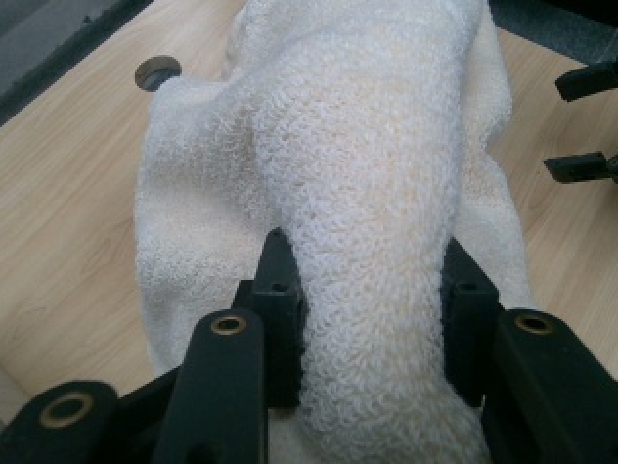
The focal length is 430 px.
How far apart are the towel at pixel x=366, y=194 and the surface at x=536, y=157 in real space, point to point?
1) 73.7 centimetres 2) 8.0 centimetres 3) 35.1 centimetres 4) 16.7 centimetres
3
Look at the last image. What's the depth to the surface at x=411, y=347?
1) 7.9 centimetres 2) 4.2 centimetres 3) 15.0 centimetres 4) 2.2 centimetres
1
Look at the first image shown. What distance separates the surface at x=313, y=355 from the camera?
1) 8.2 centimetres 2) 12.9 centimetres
1
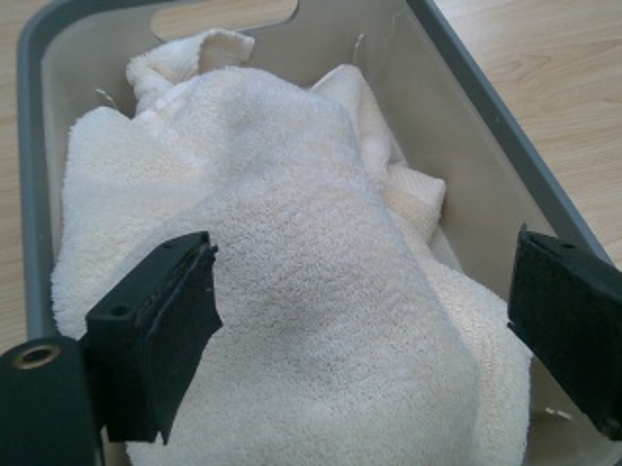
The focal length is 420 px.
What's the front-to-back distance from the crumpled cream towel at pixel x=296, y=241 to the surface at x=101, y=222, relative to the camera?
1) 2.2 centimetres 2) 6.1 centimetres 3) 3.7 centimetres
1
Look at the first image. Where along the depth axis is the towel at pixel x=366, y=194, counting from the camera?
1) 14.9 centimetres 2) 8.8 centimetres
2
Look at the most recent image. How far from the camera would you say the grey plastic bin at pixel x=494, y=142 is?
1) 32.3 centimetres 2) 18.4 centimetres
2
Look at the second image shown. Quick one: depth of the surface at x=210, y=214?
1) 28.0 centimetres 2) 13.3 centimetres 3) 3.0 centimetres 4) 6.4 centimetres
2
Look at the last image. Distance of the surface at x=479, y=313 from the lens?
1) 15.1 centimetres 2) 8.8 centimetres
1
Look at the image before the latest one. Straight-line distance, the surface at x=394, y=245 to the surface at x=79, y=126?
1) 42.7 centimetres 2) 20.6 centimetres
1
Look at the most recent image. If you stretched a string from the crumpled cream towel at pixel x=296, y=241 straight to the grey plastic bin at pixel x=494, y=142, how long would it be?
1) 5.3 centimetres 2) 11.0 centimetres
2
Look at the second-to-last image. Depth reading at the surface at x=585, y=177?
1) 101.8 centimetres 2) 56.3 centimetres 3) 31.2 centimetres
3
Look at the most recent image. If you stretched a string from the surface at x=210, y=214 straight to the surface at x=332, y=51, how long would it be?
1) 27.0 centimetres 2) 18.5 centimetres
2
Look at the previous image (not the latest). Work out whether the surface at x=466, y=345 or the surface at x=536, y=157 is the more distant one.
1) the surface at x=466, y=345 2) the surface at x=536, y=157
2
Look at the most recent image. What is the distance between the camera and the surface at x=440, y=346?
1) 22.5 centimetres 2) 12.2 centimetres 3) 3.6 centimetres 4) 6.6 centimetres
2
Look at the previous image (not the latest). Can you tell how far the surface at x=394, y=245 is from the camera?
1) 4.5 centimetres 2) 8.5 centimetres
2
